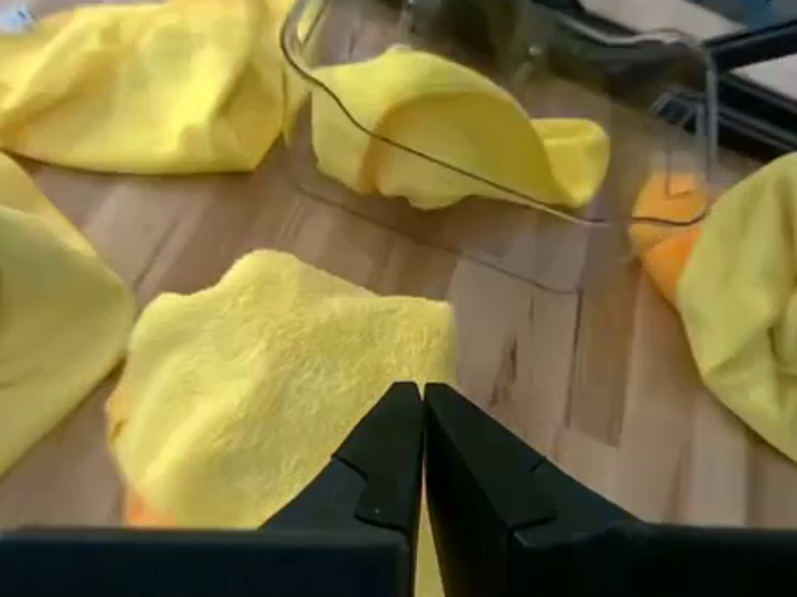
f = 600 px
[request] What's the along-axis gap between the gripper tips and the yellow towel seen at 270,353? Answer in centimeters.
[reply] approx. 14.7 centimeters
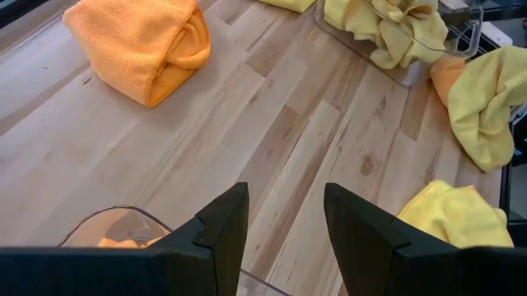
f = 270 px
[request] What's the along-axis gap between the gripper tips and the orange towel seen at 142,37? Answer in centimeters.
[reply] approx. 23.3 centimeters
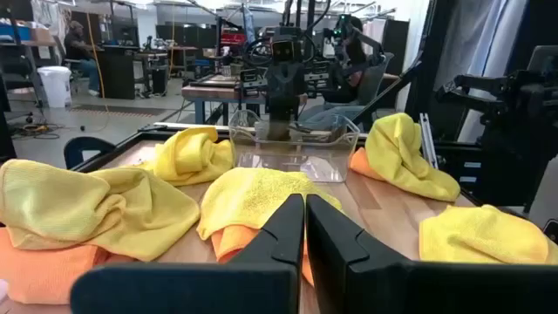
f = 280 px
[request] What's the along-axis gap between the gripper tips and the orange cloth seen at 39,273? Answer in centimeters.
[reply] approx. 11.3 centimeters
